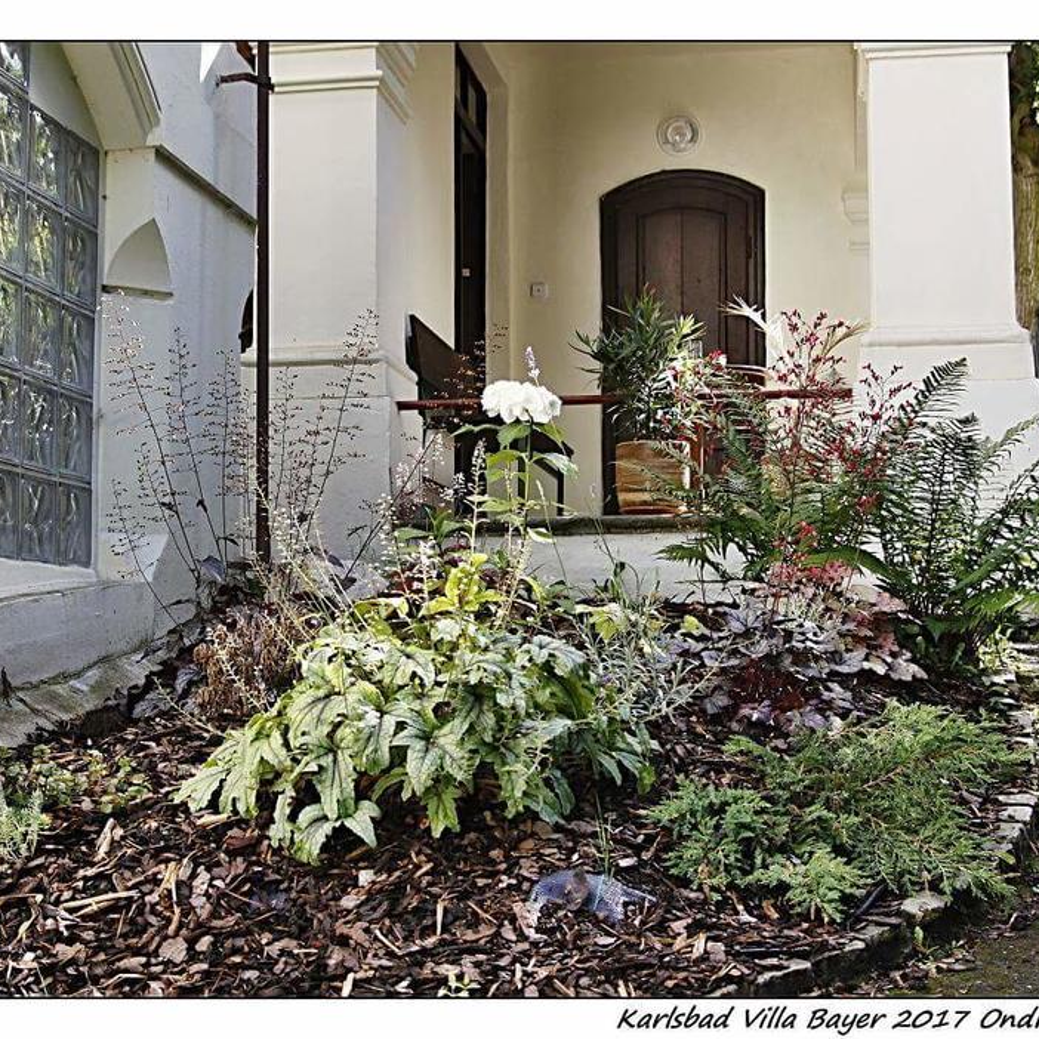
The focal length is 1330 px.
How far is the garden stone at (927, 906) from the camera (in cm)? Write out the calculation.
Endpoints: (901, 916), (946, 896)
Real span ≈ 11.0 cm
Apparent span = √((946 - 901)² + (916 - 896)²) = 49 px
Depth = focal length × real span / apparent span = 1330 × 11.0 / 49 = 298.6 cm
